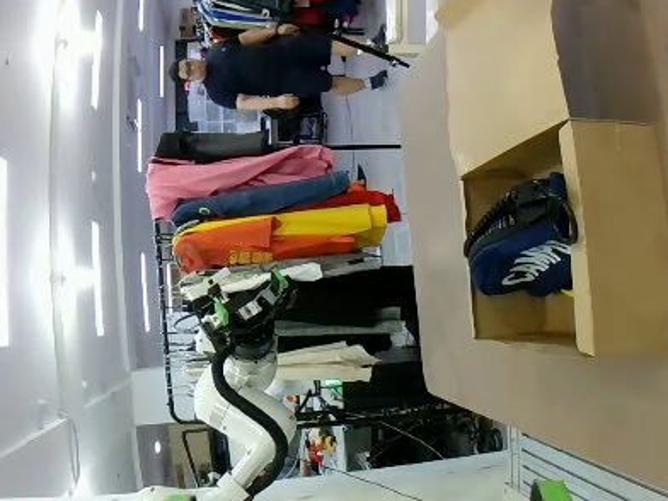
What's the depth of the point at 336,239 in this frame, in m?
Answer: 2.122 m
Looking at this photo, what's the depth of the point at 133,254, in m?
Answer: 6.339 m
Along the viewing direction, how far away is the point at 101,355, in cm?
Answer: 520.3 cm
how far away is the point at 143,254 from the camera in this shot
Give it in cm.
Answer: 639.0 cm
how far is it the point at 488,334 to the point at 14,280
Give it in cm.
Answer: 345.3 cm
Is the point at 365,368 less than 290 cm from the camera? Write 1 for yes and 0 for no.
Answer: 1
